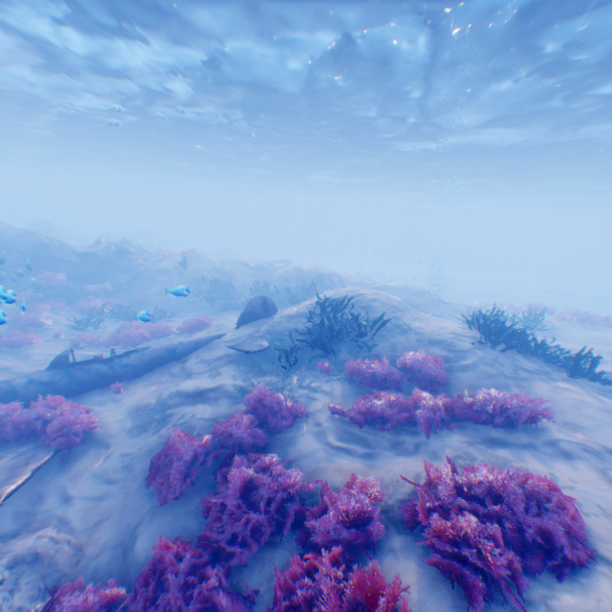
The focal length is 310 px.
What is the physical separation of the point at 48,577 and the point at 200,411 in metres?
3.53

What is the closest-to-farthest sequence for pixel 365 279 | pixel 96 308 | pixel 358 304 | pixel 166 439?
pixel 166 439 < pixel 358 304 < pixel 96 308 < pixel 365 279

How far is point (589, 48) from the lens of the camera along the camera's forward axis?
11.3 metres

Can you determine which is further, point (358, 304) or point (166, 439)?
point (358, 304)

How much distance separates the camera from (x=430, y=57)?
12562 millimetres

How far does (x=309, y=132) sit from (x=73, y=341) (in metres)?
20.1

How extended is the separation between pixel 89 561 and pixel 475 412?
7793 mm

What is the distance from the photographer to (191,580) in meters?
4.21

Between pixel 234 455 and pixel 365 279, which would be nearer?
pixel 234 455

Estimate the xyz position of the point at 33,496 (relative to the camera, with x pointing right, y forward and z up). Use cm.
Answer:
(-551, 620, -386)

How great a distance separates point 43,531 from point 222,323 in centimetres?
839

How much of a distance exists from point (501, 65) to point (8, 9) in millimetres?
19409

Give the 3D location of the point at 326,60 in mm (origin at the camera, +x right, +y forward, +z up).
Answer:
(895, 13320, 10677)

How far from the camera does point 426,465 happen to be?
5.07 metres

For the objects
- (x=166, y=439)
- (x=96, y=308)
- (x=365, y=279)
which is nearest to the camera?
(x=166, y=439)

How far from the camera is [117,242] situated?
21.1 metres

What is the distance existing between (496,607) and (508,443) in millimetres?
3283

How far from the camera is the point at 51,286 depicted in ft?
56.1

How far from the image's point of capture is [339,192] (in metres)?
51.4

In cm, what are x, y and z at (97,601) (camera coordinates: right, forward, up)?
(-302, 443, -427)

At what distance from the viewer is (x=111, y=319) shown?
55.8 feet

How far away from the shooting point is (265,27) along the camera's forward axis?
37.6ft

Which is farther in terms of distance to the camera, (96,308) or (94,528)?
(96,308)
